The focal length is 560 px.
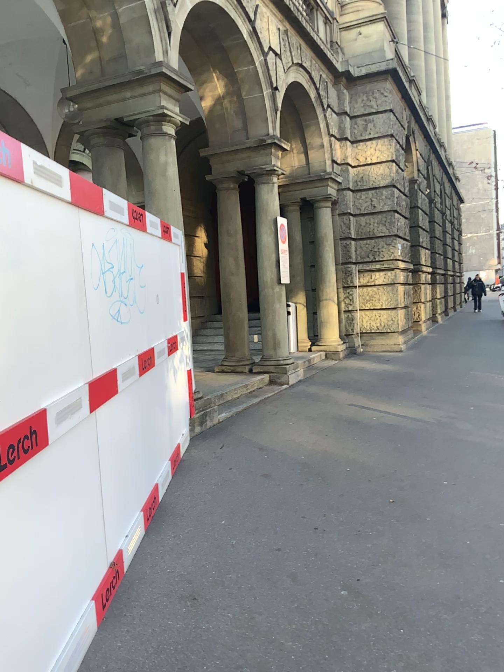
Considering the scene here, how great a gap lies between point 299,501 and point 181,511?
0.83 meters

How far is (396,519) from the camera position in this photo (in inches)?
141

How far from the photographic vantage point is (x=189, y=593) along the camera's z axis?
284cm

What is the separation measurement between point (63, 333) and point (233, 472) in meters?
2.63

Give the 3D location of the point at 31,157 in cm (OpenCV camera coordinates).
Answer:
(-84, -65, 213)

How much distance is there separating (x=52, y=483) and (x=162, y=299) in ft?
7.73

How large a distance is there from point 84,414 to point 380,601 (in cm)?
168

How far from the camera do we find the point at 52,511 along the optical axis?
217cm

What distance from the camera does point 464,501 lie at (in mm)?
3834

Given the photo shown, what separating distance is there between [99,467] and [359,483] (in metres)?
2.20

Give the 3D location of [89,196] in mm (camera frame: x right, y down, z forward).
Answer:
(-819, -668, 2822)

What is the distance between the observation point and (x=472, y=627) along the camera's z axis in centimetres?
249

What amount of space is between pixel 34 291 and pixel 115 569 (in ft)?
4.99

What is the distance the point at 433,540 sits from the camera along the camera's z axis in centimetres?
329

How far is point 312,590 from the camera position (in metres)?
2.82

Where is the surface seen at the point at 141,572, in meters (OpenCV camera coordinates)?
(-0.60, 1.34, 3.06)

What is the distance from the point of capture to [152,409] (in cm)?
403

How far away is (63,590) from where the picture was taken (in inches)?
88.0
